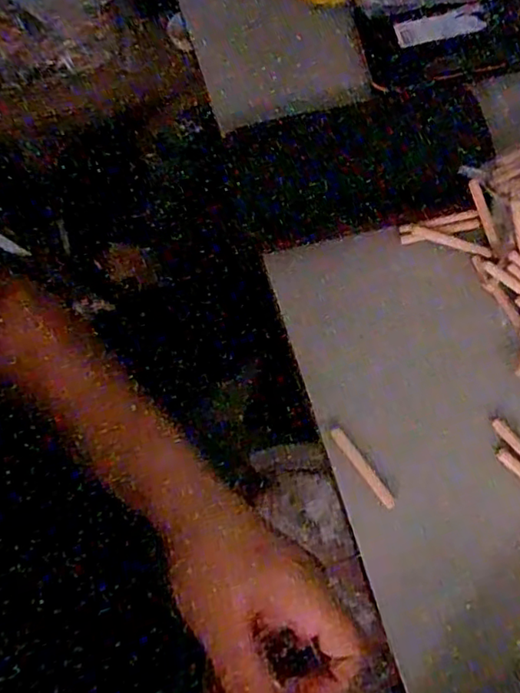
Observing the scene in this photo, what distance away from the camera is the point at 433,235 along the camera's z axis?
13.39 inches

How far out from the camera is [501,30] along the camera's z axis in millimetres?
345

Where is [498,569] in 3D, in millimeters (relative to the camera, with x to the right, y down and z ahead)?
(123, 111, 313)

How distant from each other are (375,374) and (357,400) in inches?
0.70

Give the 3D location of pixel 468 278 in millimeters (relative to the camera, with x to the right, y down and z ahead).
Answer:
(123, -40, 335)

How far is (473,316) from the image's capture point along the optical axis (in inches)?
13.16

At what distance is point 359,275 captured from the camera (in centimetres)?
35.3

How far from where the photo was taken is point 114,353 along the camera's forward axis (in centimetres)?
45.9

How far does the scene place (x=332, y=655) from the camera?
0.320m

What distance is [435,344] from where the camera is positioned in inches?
13.43

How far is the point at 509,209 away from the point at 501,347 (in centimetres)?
7.9

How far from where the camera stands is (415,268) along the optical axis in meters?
0.345

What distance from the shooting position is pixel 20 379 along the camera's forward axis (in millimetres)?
446

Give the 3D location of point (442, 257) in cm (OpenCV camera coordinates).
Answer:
(10.8, -5.3, 33.9)
